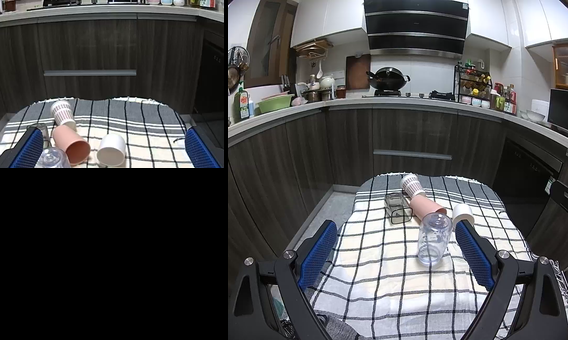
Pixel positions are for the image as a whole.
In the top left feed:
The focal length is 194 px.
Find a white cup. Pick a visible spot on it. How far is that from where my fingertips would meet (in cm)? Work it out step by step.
Where the fingertips would meet: at (115, 128), depth ≈ 12.9 cm
White cup: at (112, 149), depth ≈ 43.2 cm
Forward = object depth - fingertip depth = 43.2 - 12.9 = 30.3 cm
Right of the fingertips ≈ -0.6 cm
Down from the fingertips ≈ 13.8 cm
Straight-line distance = √(forward² + right² + down²) = √(30.3² + (-0.6)² + 13.8²) = 33.3 cm
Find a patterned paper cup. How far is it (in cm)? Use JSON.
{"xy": [63, 112], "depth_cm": 58.1}
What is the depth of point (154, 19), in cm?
107.8
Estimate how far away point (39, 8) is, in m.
1.13
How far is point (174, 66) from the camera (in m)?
1.19
